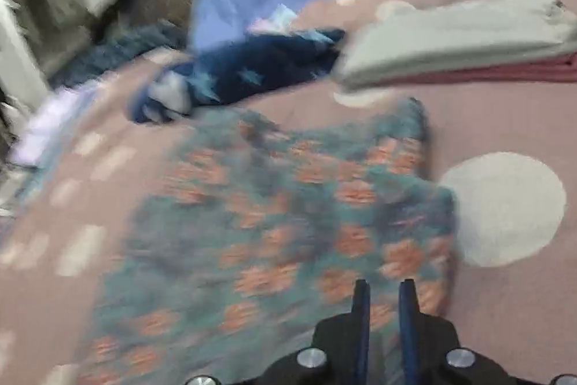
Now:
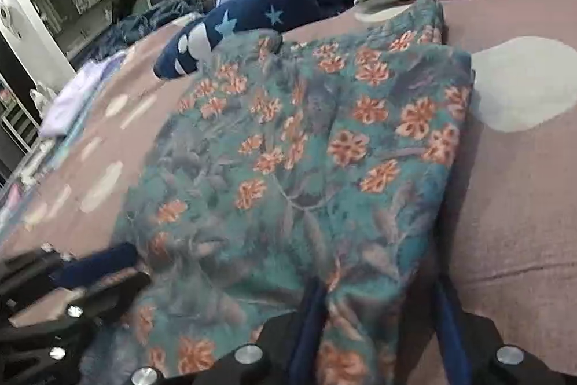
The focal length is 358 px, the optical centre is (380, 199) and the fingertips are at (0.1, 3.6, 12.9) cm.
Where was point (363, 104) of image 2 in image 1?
[346, 233]
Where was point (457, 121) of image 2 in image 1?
[443, 273]
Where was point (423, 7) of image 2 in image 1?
[405, 113]
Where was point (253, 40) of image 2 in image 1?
[229, 122]
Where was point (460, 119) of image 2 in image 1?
[445, 270]
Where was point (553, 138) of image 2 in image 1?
[529, 278]
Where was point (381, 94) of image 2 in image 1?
[363, 220]
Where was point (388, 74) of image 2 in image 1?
[369, 196]
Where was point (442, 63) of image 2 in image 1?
[425, 205]
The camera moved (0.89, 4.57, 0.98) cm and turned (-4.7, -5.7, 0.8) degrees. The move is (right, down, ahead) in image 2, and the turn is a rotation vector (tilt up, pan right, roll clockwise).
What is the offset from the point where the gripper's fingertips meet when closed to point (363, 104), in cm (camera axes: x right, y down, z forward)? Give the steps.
Match in image 1: (346, 233)
Lens distortion: small
Corrected for the turn = (346, 233) rotated by (4.7, 5.7, -0.8) degrees = (382, 204)
Shift in y = 204 - 104 = 100 px
Pixels from centre = 204 - 199 = 5 px
Depth = (focal length * move down - pixels from centre * move ahead) / shift = (358 * 4.57 - 5 * 0.98) / 100 = (1636.06 - 4.9) / 100 = 1631.16 / 100 = 16.3 cm
Right of the camera = (x - centre x) * depth / focal length = (363 - 380) * 16.3 / 358 = -0.8 cm
Down from the camera = (y - centre y) * depth / focal length = (104 - 199) * 16.3 / 358 = -4.3 cm
From the fingertips = (right, down, depth) - fingertips = (-0.8, -4.3, 16.3) - (0.1, 3.6, 12.9) = (-0.9, -7.9, 3.4) cm
Between the fingers? no
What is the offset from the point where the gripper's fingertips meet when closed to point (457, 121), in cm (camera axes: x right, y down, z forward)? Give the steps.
Match in image 1: (443, 273)
Lens distortion: small
Corrected for the turn = (443, 273) rotated by (4.7, 5.7, -0.8) degrees = (480, 243)
Shift in y = 243 - 121 = 122 px
Pixels from centre = 243 - 199 = 44 px
Depth = (focal length * move down - pixels from centre * move ahead) / shift = (358 * 4.57 - 44 * 0.98) / 122 = (1636.06 - 43.12) / 122 = 1592.94 / 122 = 13.1 cm
Right of the camera = (x - centre x) * depth / focal length = (457 - 380) * 13.1 / 358 = 2.8 cm
Down from the camera = (y - centre y) * depth / focal length = (121 - 199) * 13.1 / 358 = -2.9 cm
From the fingertips = (right, down, depth) - fingertips = (2.8, -2.9, 13.1) - (0.1, 3.6, 12.9) = (2.7, -6.5, 0.2) cm
Between the fingers? no
